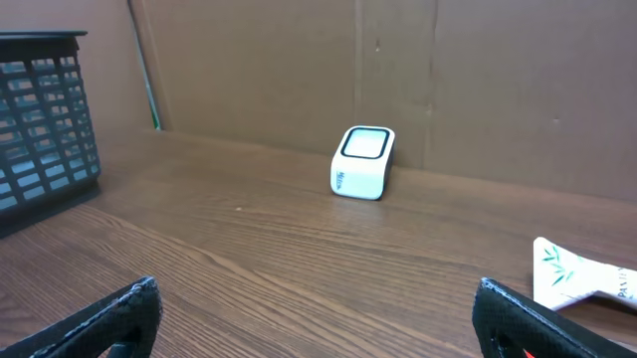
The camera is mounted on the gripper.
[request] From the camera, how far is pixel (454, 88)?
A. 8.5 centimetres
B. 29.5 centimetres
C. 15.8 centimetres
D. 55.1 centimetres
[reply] D
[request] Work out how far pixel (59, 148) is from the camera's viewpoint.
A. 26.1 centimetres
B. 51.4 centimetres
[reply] B
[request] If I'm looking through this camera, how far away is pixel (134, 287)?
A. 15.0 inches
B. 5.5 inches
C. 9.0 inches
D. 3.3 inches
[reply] D
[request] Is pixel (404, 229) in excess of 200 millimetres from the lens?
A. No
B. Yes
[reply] B
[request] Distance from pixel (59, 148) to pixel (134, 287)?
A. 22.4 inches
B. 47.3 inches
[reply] A
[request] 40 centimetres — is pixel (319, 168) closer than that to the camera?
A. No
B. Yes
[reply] A
